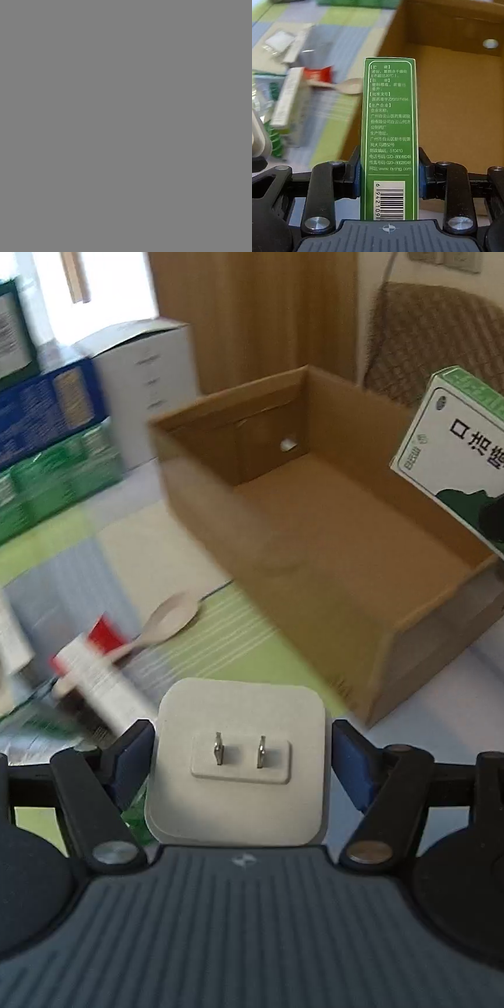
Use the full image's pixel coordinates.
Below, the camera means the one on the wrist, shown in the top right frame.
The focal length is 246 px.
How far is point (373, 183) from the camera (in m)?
0.105
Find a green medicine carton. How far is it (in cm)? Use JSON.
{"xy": [389, 129], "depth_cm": 11.6}
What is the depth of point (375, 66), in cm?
13.2
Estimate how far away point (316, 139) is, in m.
0.396
